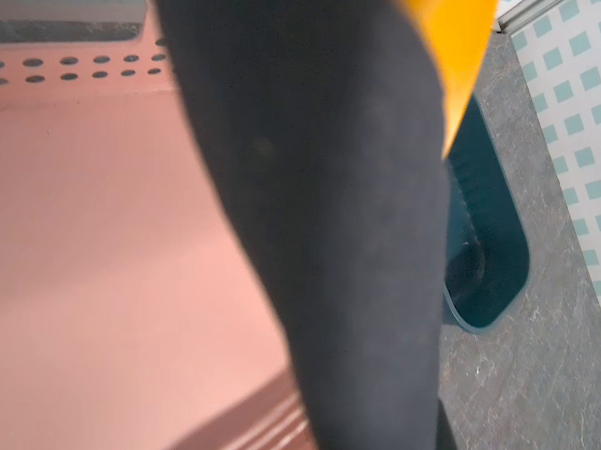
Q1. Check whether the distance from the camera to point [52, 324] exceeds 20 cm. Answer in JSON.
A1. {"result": true}

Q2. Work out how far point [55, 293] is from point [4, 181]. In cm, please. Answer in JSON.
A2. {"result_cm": 6}

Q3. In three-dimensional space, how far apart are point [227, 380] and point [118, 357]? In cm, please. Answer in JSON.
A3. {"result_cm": 7}

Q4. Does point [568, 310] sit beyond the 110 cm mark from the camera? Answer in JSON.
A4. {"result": false}

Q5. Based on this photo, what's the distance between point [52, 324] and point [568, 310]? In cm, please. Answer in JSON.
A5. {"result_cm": 63}

